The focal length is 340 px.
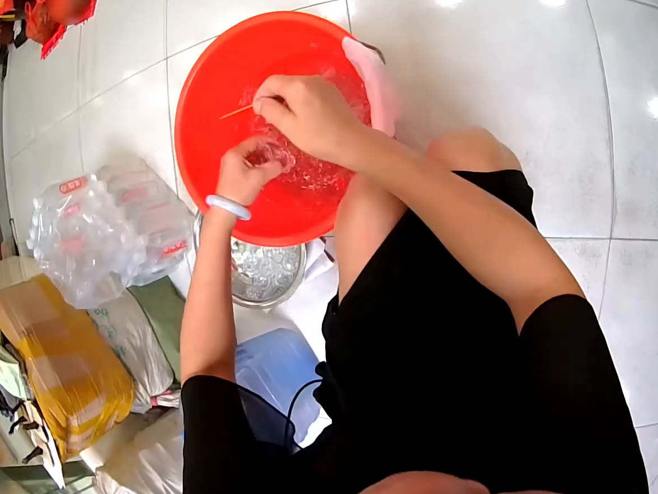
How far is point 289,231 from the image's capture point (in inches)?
23.42

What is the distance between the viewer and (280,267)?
85.7 cm

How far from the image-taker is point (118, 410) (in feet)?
2.369

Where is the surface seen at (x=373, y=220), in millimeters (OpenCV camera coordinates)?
(45, -27, 350)

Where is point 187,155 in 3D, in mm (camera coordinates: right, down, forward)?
(-242, -158, 540)

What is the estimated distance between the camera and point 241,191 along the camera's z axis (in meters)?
0.399

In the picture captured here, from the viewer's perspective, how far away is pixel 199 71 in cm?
48.1

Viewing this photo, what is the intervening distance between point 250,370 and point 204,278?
43.8 centimetres

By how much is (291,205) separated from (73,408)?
686 millimetres

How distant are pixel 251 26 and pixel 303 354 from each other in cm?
73.2

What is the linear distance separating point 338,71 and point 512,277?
1.651 ft

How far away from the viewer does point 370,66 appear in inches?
15.46

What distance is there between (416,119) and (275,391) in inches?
26.06

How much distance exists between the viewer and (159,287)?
1.014m

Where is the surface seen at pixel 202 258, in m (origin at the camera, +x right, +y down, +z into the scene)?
(-0.152, 0.013, 0.394)

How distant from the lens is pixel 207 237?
0.398 m

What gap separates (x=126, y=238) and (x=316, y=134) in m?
0.700

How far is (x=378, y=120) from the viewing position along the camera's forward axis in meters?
0.411
